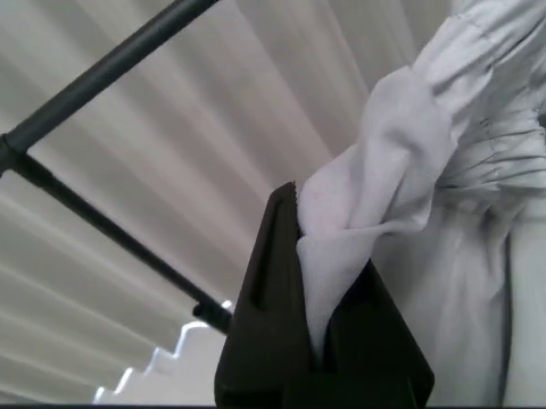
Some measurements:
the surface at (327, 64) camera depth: 43.4 inches
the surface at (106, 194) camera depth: 44.5 inches
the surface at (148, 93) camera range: 40.1 inches
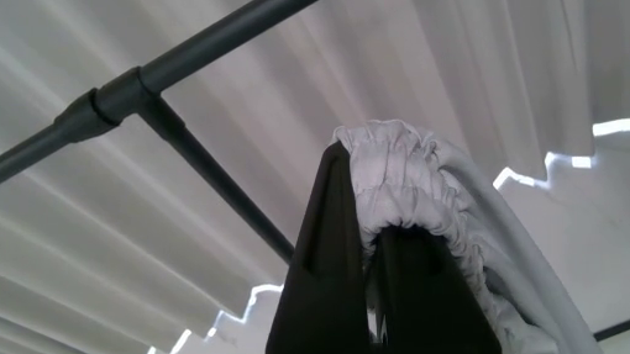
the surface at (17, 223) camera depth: 45.3 inches
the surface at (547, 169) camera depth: 52.9 inches
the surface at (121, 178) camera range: 45.0 inches
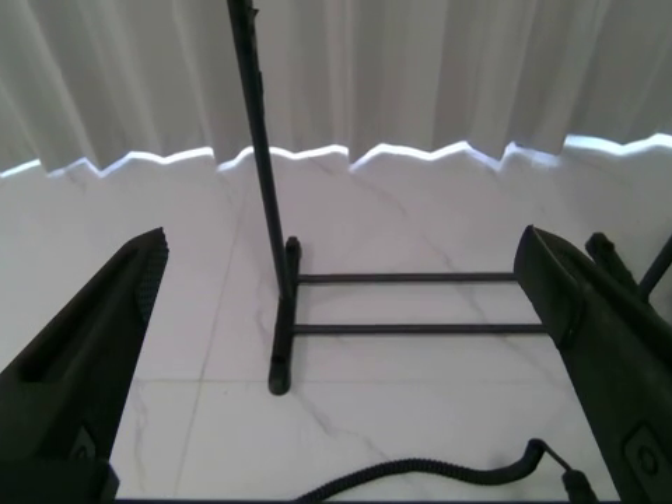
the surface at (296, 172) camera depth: 54.5 inches
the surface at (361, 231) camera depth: 46.7 inches
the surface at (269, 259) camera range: 44.1 inches
